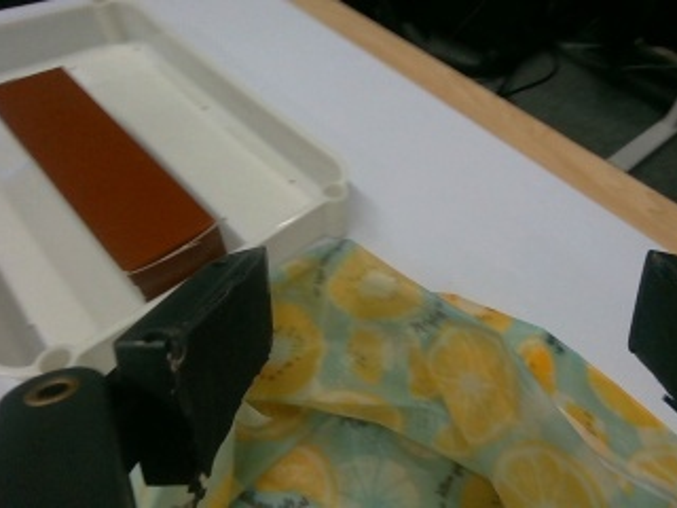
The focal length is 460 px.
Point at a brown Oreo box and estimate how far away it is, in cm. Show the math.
Position in the image: (155, 229)
Edge pixels: (69, 202), (136, 143)
Apparent size = √((136 - 69)² + (202 - 143)²) = 89 px
Physical size ≈ 4.8 cm
Depth = focal length · physical size / apparent size = 460 · 4.8 / 89 = 24.8 cm
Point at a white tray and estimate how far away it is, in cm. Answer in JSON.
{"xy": [49, 301], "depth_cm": 25.8}
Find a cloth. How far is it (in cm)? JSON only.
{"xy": [424, 405], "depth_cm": 20.9}
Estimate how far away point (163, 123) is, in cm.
36.0
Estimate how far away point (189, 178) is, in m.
0.326
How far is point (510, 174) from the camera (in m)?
0.367
